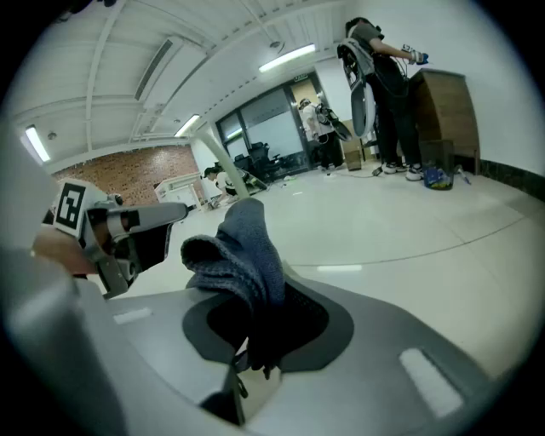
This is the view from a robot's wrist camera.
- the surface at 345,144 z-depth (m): 2.46
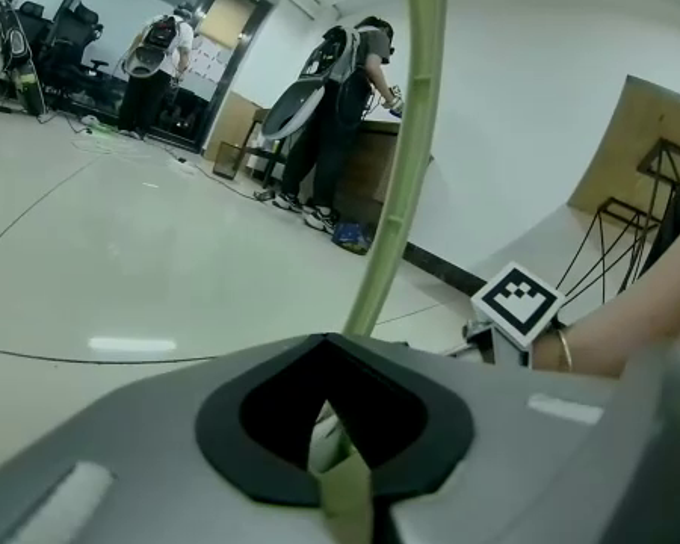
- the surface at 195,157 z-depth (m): 1.99
